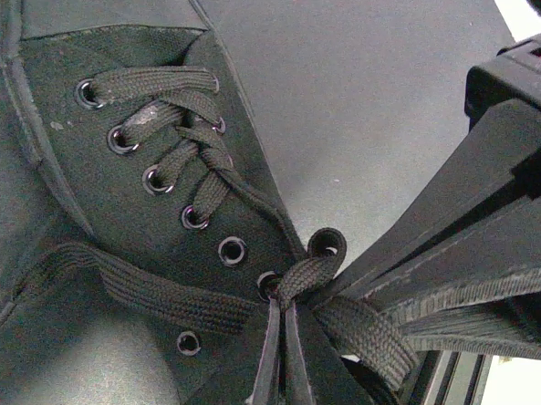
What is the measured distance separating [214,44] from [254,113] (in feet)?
0.188

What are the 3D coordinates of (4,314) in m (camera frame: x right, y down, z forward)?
(-0.090, 0.038, 0.122)

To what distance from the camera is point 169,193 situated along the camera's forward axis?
0.378 feet

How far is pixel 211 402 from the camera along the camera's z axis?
0.168 feet

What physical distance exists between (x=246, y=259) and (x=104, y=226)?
45mm

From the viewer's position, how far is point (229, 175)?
121mm

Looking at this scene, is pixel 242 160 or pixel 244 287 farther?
pixel 242 160

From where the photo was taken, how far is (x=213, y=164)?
120mm

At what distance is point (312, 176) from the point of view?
21.4cm

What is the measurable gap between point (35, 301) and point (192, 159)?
0.076 m

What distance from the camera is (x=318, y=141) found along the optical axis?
223mm

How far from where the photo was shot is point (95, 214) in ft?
0.368

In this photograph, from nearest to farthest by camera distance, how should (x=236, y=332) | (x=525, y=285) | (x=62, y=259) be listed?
1. (x=525, y=285)
2. (x=236, y=332)
3. (x=62, y=259)

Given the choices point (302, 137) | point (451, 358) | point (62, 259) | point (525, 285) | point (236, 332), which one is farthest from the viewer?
point (451, 358)

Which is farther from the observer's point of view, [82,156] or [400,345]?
[82,156]

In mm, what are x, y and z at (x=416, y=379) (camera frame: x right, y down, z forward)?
(98, 119, 238)

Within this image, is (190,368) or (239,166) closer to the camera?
(190,368)

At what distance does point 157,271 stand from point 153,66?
0.069 meters

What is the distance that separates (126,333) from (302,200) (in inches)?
4.39

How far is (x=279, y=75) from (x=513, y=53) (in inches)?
5.31

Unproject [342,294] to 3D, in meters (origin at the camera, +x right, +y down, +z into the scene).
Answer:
(0.019, 0.024, 0.094)

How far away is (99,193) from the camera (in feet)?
0.365

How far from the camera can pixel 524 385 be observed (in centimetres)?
29.9
